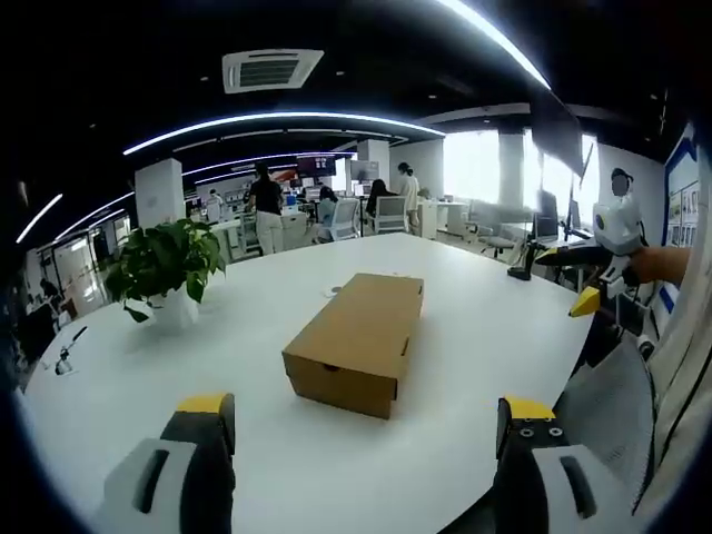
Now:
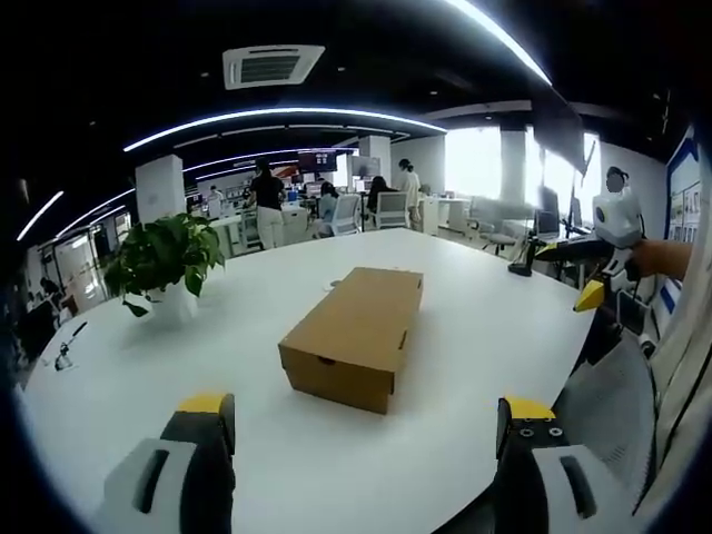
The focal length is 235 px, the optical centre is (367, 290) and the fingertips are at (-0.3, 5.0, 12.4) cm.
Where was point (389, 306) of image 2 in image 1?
[391, 313]
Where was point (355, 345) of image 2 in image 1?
[358, 352]
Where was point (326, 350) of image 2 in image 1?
[330, 358]
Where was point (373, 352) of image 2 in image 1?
[376, 359]
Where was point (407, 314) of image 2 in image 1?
[409, 320]
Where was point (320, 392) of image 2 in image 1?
[324, 398]
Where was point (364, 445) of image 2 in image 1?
[366, 450]
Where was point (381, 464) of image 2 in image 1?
[383, 468]
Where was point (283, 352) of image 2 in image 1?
[287, 359]
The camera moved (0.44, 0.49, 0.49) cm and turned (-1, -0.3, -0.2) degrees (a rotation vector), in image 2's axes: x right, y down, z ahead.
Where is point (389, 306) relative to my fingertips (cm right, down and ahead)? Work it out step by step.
In image 1: (391, 313)
Lens distortion: small
Without the rotation = (391, 313) rotated by (1, 0.3, 0.2) degrees = (392, 309)
Disparity in x = 392 - 389 = 3 px, too small to triangulate
Depth: about 37.4 cm
Right of the camera: about 3.7 cm
Down from the camera: about 2.6 cm
Offset = (right, down, depth) - fingertips = (3.7, 2.6, 37.4) - (-0.3, 5.0, 12.4) = (4.0, -2.4, 25.0) cm
If I closed now, would that point be between the fingertips? no
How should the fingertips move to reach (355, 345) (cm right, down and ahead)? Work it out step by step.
In image 1: (358, 352)
Lens distortion: small
Without the rotation = (358, 352) rotated by (1, 0.3, 0.2) degrees = (359, 348)
Disparity in x = 359 - 355 = 4 px, too small to triangulate
Depth: about 28.9 cm
Right of the camera = (x - centre x) * depth / focal length = (355 - 367) * 28.9 / 235 = -1.5 cm
Down from the camera = (y - centre y) * depth / focal length = (345 - 290) * 28.9 / 235 = 6.8 cm
Offset = (right, down, depth) - fingertips = (-1.5, 6.8, 28.9) - (-0.3, 5.0, 12.4) = (-1.2, 1.8, 16.5) cm
If I closed now, would that point be between the fingertips? no
